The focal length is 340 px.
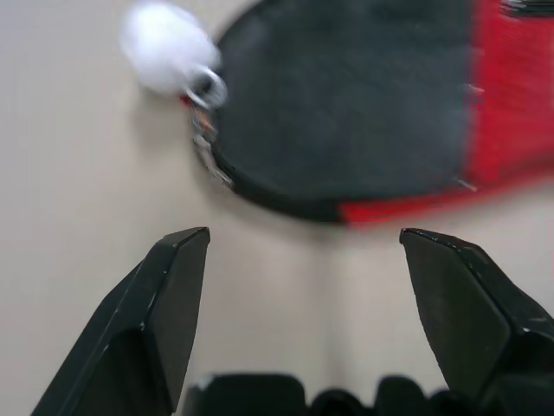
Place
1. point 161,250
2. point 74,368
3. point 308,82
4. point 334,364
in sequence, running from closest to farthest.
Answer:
point 74,368 < point 161,250 < point 334,364 < point 308,82

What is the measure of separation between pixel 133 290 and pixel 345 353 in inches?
4.09

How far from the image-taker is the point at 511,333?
59 mm

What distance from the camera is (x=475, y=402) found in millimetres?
63

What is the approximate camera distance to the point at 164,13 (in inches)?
7.21

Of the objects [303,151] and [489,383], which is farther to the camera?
[303,151]

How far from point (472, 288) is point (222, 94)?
6.69 inches

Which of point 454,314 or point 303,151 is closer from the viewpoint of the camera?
point 454,314

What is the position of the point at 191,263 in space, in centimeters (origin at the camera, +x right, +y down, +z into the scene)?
(-2.1, 1.3, 8.5)

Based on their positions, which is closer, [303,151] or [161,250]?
[161,250]

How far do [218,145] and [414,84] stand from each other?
11.0 cm

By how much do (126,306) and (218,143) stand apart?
13.8 centimetres

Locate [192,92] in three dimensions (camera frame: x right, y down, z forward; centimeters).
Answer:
(-4.9, -6.8, 19.7)

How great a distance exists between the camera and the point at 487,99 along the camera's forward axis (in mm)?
163

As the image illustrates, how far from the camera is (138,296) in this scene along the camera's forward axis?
64 millimetres

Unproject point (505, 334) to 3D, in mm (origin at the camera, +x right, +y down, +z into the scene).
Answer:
(41, 22, 60)

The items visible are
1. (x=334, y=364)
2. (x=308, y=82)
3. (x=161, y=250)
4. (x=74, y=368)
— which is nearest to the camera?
(x=74, y=368)

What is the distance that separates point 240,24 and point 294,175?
0.120 m

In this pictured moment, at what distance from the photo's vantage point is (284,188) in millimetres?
172

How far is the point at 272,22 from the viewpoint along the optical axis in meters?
0.216

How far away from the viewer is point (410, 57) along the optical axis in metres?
0.185

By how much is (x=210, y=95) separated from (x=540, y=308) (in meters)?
0.182

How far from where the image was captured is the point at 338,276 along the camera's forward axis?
161 millimetres
